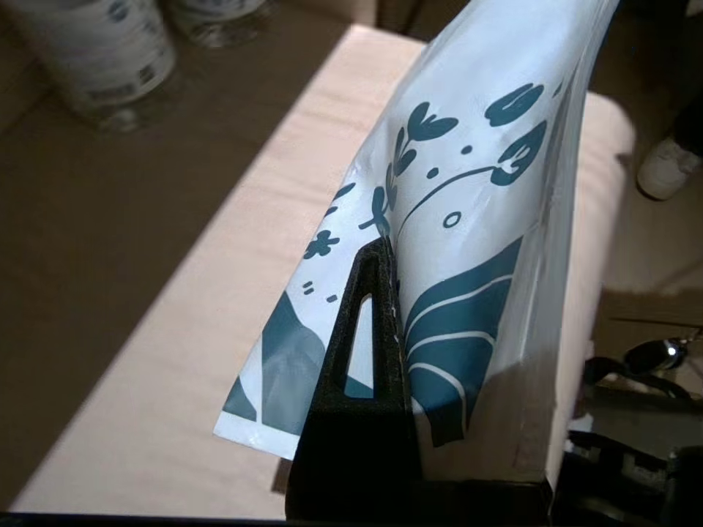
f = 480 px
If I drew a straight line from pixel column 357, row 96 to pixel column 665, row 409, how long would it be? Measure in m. 0.708 m.
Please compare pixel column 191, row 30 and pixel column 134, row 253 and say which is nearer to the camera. Pixel column 134, row 253.
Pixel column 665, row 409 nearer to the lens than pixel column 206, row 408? No.
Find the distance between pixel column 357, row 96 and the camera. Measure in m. 0.307 m.
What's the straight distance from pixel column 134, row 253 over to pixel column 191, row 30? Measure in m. 0.163 m.
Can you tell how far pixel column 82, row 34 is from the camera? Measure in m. 0.231 m.
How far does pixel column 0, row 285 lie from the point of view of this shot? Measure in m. 0.243 m.
